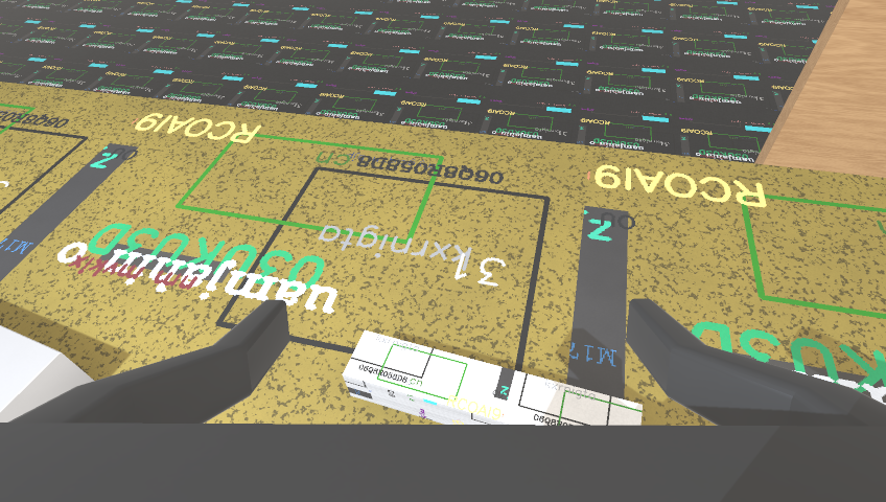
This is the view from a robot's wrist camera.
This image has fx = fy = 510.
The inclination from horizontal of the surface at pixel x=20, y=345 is 0°.
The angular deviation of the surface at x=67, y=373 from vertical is 0°.
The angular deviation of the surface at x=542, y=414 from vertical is 90°.
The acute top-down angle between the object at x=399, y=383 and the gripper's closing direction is 18°.
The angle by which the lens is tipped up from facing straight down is 42°.
